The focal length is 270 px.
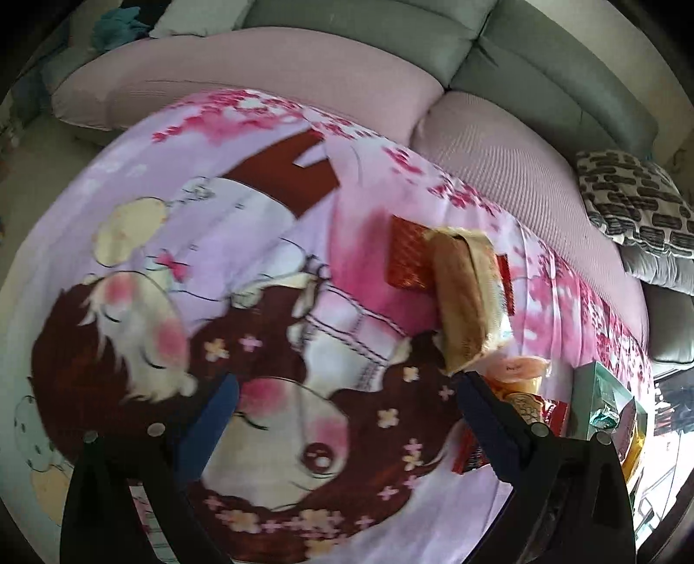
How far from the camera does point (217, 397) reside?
8.7cm

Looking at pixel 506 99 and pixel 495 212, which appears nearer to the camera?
pixel 495 212

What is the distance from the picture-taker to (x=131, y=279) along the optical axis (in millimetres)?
132

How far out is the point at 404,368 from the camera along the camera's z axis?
6.43 inches

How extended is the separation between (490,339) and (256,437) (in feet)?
0.49

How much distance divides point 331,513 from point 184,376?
0.12 metres

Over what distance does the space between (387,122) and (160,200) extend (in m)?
0.33

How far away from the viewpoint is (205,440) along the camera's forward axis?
7.2 centimetres

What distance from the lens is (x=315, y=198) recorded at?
0.19 m

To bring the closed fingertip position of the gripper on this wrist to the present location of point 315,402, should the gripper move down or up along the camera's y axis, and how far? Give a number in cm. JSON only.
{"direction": "down", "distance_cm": 2.4}

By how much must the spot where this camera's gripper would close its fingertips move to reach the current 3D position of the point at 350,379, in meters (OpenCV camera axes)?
(0.003, 0.013, 0.023)

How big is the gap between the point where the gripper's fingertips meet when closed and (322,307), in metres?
0.05

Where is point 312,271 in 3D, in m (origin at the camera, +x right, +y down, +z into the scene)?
(-0.021, -0.017, 0.169)

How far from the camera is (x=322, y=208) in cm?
18.9

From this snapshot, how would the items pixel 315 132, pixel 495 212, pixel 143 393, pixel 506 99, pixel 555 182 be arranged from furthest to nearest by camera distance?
pixel 506 99
pixel 555 182
pixel 495 212
pixel 315 132
pixel 143 393

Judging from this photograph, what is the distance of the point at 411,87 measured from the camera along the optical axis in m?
0.43

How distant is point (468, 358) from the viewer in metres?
0.15

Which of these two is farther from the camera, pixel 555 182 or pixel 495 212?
pixel 555 182

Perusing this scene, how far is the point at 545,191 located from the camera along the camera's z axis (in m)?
0.33

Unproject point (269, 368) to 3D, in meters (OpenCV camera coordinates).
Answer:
(-0.044, 0.040, 0.144)

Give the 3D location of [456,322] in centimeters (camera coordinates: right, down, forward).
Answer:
(7.2, 1.6, 16.2)

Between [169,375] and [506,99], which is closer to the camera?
[169,375]

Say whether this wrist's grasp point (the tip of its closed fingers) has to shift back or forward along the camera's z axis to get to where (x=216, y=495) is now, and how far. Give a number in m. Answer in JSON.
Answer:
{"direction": "back", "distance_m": 0.023}

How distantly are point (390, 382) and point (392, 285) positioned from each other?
0.07 metres

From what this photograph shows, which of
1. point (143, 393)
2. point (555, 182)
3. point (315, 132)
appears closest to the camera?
point (143, 393)

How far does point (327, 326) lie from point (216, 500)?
0.13 m

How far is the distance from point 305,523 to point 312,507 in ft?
0.04
